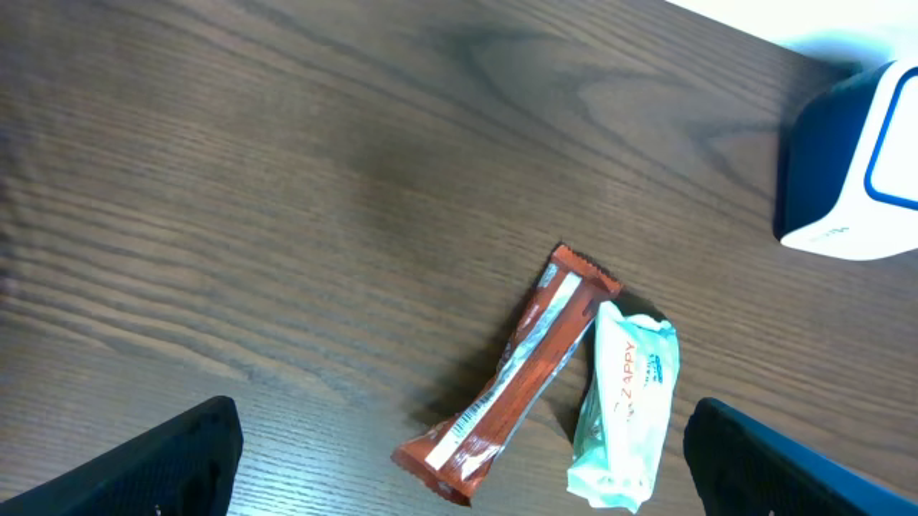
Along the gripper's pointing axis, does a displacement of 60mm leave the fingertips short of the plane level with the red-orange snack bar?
yes
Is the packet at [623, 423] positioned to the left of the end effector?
no
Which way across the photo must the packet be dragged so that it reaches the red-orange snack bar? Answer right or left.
left
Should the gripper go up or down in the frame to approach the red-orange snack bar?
down
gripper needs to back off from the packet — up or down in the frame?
up
